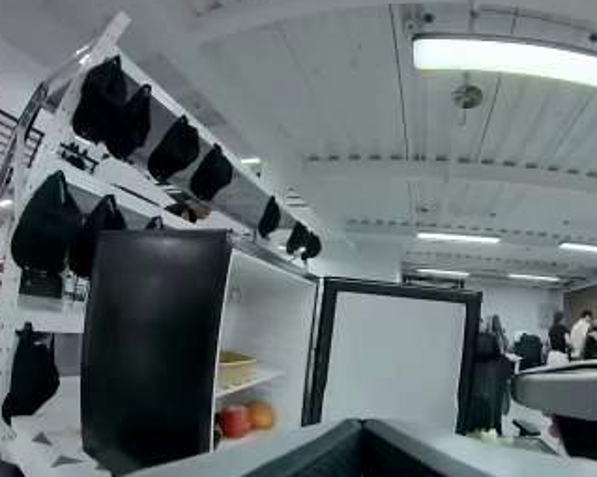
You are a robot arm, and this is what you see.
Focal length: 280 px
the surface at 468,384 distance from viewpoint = 56.1 cm
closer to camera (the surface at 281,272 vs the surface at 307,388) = the surface at 281,272
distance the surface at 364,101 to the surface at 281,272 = 230.9 cm
